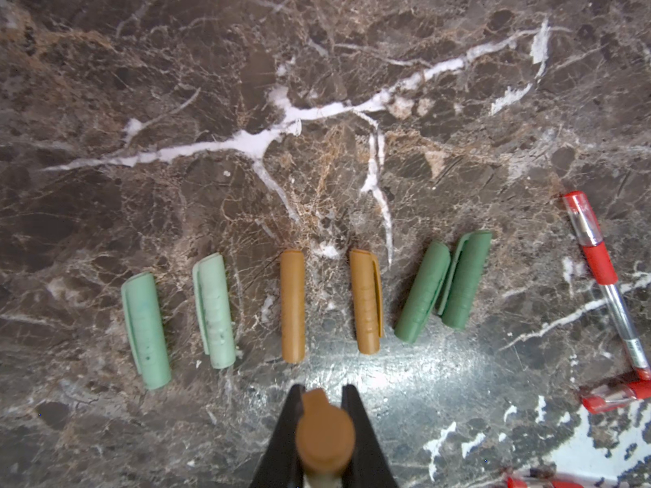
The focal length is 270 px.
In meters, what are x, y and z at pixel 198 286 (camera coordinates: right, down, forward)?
(-0.067, 0.021, 0.145)

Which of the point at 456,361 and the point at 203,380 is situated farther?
the point at 456,361

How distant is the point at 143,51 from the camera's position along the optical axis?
5.17 inches

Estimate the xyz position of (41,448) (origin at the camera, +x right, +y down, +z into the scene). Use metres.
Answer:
(-0.159, 0.108, 0.152)

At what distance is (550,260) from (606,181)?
0.059 m

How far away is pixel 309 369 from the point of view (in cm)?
16.8

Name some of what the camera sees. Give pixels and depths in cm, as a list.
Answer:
- tan-orange cap (323, 434): 5.9 cm

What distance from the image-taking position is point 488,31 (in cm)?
15.3

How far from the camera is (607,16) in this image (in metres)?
0.162

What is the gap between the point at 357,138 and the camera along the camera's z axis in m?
0.152

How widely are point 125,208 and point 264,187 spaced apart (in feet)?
0.233

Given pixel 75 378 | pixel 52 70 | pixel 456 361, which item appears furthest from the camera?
pixel 456 361

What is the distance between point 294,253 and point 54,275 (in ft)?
0.408

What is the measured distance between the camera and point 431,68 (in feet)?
0.498

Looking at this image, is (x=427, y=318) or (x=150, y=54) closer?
(x=150, y=54)

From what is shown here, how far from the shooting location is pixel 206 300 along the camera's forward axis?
141mm

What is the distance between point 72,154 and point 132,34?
0.062 metres

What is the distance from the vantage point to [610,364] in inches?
7.95
